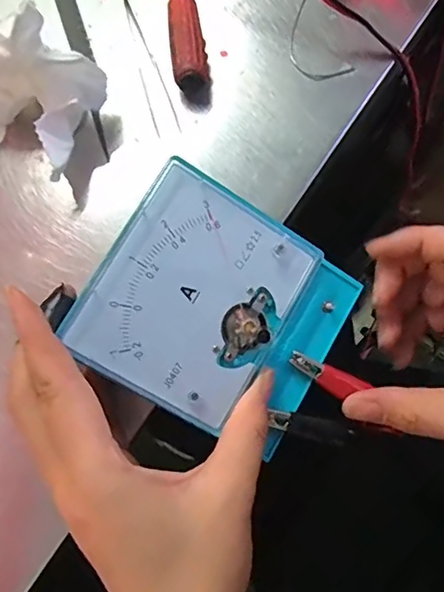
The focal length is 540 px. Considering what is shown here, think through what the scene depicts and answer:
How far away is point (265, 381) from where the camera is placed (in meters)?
0.243

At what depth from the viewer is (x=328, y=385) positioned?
254mm

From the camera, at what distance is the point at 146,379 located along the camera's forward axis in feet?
0.779

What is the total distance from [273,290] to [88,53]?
0.183m

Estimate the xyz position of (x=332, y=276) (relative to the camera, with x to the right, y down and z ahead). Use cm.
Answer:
(5.5, -1.0, 26.3)

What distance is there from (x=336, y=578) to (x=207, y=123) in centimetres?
34.2

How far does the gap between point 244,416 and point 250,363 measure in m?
0.026

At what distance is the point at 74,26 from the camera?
0.318 meters

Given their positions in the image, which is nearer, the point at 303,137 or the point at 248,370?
the point at 248,370

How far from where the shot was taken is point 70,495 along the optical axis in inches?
7.89

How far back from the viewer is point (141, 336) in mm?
238

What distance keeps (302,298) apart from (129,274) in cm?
8.2

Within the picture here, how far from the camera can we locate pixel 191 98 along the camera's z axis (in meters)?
0.304

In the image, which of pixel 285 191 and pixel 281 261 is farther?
pixel 285 191

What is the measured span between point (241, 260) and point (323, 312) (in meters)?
0.049

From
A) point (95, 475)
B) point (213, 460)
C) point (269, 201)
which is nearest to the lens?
point (95, 475)

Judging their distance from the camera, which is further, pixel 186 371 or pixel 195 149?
pixel 195 149

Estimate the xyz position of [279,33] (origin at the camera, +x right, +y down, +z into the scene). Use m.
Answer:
(0.034, -0.155, 0.312)

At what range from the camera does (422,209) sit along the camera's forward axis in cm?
54.2

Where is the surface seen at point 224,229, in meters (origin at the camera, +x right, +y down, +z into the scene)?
(0.001, -0.031, 0.248)

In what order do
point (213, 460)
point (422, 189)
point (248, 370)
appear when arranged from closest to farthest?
point (213, 460)
point (248, 370)
point (422, 189)

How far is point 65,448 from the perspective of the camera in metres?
0.206

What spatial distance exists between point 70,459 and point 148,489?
0.031 meters
